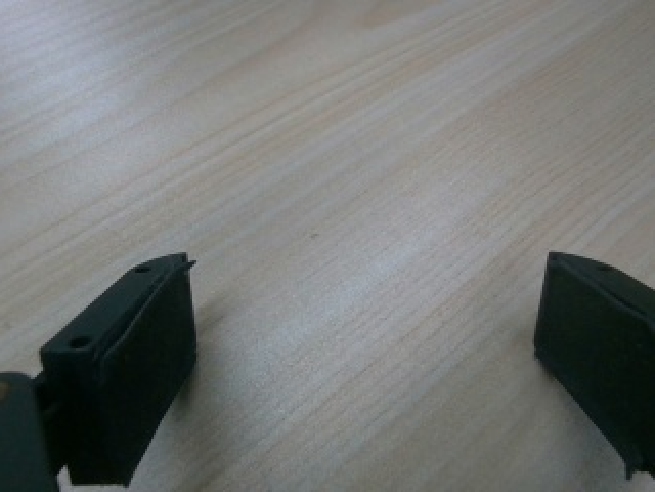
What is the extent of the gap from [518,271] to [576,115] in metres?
0.062

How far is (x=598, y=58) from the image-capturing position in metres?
0.152

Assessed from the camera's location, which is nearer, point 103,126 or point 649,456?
point 649,456

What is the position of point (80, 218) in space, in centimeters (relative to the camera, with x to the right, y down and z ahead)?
(-6.7, -0.7, 12.0)

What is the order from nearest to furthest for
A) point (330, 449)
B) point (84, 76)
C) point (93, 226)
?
1. point (330, 449)
2. point (93, 226)
3. point (84, 76)

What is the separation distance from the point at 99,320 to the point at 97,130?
0.305 ft

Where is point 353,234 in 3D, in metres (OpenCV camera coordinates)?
(0.007, -0.003, 0.118)

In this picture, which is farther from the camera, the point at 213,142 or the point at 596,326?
the point at 213,142

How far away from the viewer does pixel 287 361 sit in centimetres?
10.2

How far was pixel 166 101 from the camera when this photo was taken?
0.141 meters

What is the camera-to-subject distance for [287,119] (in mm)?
138

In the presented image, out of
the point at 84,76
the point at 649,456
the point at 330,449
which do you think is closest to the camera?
the point at 649,456

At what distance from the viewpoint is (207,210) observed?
121 mm

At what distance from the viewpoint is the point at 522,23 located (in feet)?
0.527

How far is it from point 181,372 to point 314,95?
0.307 feet

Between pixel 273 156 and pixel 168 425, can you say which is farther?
pixel 273 156

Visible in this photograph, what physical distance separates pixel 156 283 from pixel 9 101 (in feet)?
0.364

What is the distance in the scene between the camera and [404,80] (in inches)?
5.75

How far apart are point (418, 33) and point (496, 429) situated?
0.131 metres

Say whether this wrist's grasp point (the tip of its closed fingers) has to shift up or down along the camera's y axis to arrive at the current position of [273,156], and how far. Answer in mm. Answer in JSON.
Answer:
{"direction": "up", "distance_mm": 34}

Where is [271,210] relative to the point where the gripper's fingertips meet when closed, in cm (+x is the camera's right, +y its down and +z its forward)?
(-2.5, -1.7, 0.8)

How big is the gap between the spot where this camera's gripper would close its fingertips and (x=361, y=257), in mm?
5

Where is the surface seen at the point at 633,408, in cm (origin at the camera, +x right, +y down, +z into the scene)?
(4.6, 2.4, 6.6)

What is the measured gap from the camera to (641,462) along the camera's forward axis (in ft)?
0.213

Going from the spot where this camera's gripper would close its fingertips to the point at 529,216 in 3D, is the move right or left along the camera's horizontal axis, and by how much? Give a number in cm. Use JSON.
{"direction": "right", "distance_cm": 4.5}

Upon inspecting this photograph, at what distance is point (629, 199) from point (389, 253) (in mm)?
71

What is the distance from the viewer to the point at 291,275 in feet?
0.369
